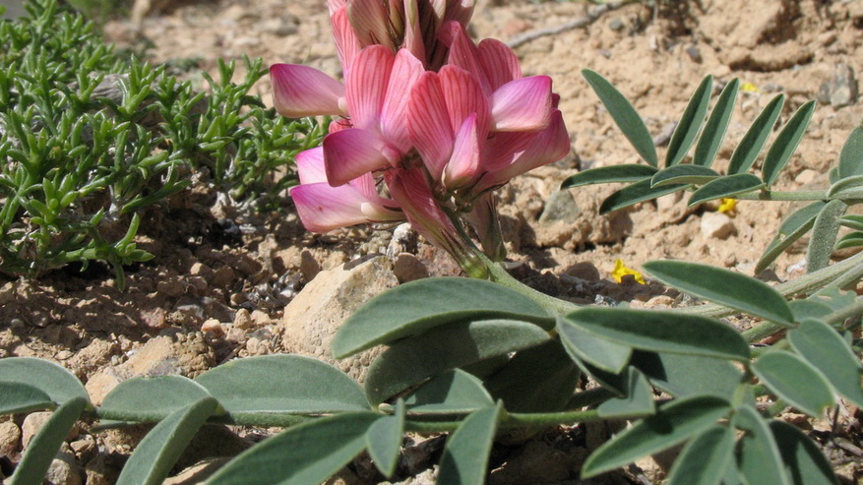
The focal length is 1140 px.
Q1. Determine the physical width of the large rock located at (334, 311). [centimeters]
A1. It's about 2.3 cm across.

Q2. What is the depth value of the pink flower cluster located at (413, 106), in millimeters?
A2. That's 171 mm.

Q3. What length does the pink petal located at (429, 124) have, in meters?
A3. That's around 0.016 m.

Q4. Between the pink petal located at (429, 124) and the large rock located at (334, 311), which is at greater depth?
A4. My answer is the large rock.

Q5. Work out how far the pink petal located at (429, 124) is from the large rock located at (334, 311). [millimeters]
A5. Looks like 46 mm.

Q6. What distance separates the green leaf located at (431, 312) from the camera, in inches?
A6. Close to 6.2 in.

